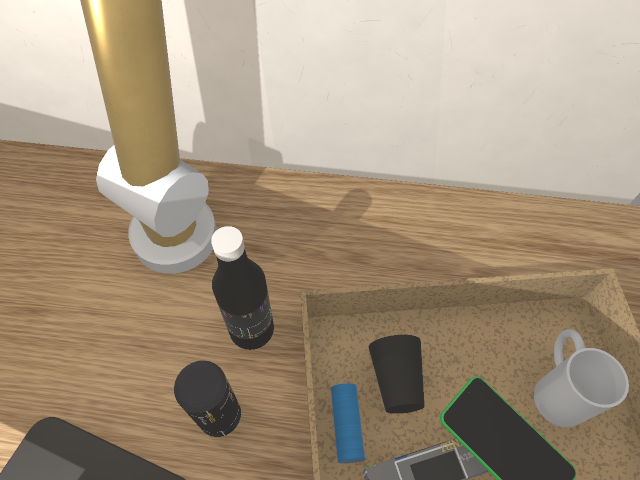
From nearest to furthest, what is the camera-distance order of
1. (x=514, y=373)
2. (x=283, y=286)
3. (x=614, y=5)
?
(x=614, y=5) → (x=514, y=373) → (x=283, y=286)

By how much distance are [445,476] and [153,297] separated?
0.44 m

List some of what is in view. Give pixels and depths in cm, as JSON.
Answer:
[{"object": "mug", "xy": [588, 379], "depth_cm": 63.8}, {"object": "phone", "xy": [502, 436], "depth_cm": 58.6}]

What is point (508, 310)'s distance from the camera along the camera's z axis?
2.360 ft

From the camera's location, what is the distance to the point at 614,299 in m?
0.66

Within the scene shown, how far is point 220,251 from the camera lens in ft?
1.65

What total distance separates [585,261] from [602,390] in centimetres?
21.4

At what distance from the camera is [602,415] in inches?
25.53

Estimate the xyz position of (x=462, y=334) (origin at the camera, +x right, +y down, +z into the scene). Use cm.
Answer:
(19.0, 12.6, 70.1)

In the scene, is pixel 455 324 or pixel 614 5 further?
pixel 455 324

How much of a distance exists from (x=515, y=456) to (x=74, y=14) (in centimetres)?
77.3

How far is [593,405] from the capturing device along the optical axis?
55.7cm

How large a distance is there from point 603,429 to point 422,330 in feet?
0.80

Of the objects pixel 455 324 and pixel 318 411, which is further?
pixel 455 324

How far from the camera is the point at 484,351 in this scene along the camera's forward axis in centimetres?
68.9

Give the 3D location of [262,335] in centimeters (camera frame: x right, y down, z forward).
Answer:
(-7.3, 12.1, 66.5)

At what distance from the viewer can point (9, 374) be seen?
0.67 m

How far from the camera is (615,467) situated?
618 mm
